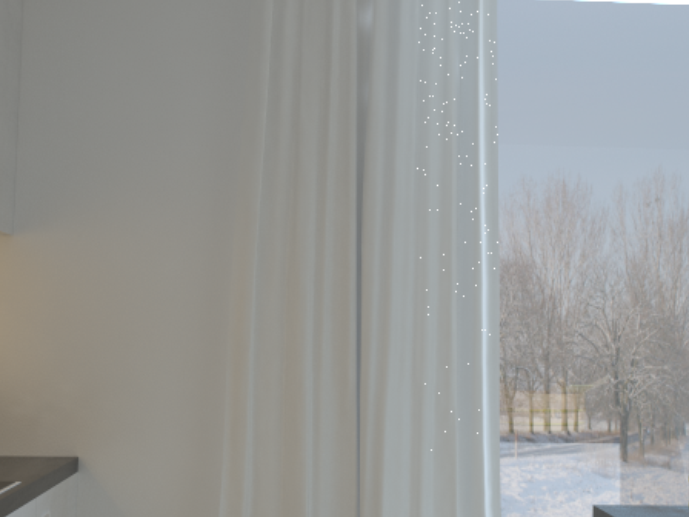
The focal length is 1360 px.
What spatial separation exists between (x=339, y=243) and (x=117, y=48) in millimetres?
833

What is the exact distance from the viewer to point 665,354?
395 cm

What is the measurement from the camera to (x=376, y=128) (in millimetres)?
3765

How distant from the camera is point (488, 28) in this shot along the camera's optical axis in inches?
152

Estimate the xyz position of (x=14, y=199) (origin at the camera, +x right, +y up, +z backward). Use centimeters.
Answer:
(-91, 16, -381)

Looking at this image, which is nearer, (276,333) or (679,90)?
(276,333)

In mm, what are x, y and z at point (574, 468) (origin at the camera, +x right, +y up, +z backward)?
(664, -606, -3918)

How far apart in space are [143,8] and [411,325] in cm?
117

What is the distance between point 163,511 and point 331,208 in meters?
0.95

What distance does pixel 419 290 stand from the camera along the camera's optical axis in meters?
3.75

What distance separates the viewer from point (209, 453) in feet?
12.4

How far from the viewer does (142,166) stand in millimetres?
3831

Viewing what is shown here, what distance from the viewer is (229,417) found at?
12.2 feet

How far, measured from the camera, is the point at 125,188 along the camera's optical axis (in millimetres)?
3826

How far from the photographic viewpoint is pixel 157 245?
3.82 meters

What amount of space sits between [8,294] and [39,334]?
139 mm

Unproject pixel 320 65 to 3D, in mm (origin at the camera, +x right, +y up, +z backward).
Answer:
(-66, 541, -3805)

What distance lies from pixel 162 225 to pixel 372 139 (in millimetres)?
634

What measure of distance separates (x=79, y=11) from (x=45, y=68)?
0.19 meters
